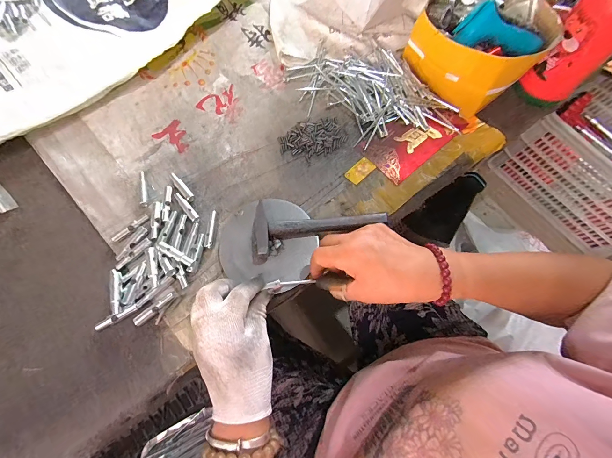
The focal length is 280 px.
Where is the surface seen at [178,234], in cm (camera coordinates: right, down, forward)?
(-16.8, 0.8, 37.2)

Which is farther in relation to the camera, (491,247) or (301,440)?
(491,247)

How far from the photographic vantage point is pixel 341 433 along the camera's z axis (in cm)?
38.1

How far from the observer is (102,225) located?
0.383 m

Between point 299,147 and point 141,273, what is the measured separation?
274 mm

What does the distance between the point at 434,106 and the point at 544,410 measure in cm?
40.9

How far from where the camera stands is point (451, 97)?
0.440 m

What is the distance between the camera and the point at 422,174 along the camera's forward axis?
417 millimetres

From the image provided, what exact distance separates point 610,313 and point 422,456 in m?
0.217

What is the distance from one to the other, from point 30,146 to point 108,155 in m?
0.115

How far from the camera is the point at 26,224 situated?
0.382 meters

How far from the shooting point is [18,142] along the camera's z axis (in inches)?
16.21

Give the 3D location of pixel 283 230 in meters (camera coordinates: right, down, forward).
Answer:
(-0.028, 0.001, 0.357)

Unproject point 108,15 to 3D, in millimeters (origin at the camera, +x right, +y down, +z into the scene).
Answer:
(-344, -372, 491)

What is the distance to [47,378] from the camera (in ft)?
1.057

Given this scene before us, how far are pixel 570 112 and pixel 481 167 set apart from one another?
34.0 centimetres

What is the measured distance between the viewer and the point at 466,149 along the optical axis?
42.9cm

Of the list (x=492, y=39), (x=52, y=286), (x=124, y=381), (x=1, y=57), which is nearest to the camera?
(x=124, y=381)

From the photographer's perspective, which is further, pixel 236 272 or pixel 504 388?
pixel 236 272

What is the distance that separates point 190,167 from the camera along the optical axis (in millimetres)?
415

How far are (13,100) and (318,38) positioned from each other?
1.609ft

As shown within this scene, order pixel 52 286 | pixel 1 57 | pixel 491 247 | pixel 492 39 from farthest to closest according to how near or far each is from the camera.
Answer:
1. pixel 491 247
2. pixel 1 57
3. pixel 492 39
4. pixel 52 286

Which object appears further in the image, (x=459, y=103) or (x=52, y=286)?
(x=459, y=103)
